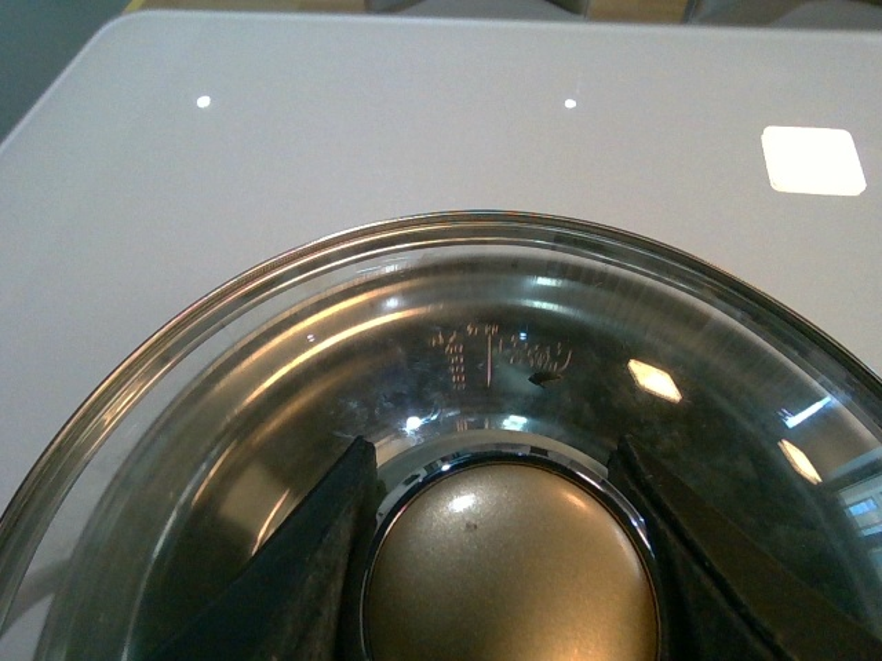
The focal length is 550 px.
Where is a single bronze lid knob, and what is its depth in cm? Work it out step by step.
Position in the image: (510, 579)
Endpoints: (370, 556), (653, 556)
Size in the image = 653 - 370 = 283 px
Real size ≈ 4.0 cm
Depth = focal length × real size / size in the image = 550 × 4.0 / 283 = 7.8 cm
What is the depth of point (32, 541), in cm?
13.6
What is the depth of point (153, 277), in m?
0.36
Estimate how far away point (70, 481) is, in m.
0.14
